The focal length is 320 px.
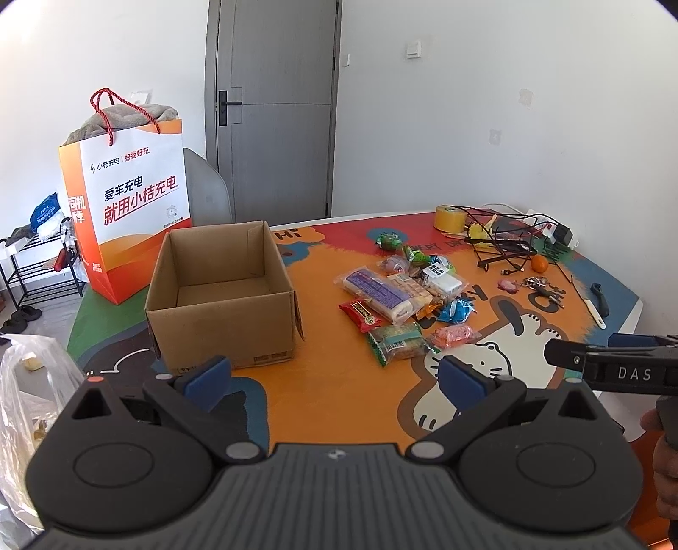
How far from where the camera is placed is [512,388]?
83mm

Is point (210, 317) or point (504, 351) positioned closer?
point (210, 317)

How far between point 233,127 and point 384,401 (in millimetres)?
1926

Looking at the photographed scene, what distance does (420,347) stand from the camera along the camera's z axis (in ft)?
1.218

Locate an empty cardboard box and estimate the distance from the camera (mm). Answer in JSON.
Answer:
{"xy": [220, 292], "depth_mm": 465}

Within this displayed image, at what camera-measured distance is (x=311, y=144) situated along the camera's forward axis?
2.024 metres

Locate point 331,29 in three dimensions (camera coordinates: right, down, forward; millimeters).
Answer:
(-26, -1710, 1615)

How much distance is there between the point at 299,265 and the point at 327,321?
164mm

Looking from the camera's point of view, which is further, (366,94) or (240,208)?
(240,208)

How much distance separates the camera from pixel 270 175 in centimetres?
201.0

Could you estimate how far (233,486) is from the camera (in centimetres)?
4.7

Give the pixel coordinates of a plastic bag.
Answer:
(25, 393)

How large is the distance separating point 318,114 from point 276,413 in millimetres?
2068

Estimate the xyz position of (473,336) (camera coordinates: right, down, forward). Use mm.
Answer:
(187, 71, 394)

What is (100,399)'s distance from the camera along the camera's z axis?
0.071 m

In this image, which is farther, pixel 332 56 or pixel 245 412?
pixel 332 56

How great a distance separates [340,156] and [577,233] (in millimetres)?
1637

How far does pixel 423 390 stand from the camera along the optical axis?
33.2 cm

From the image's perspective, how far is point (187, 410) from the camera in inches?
2.83
